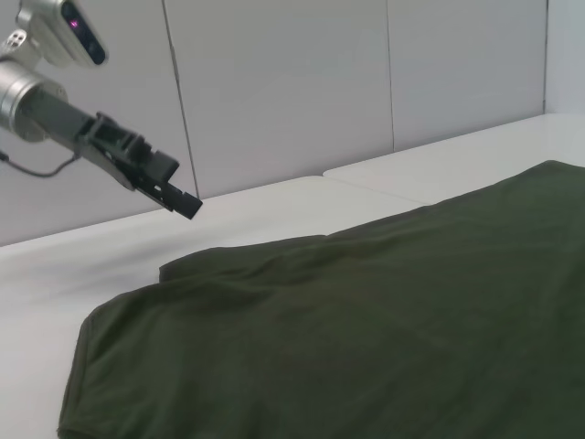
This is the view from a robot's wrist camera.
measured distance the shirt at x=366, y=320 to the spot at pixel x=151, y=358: 158 millimeters
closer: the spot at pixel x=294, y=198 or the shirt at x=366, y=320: The shirt at x=366, y=320
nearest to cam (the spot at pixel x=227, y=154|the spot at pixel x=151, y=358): The spot at pixel x=151, y=358
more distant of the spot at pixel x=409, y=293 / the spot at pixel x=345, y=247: The spot at pixel x=345, y=247
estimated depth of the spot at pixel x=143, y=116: 787 millimeters
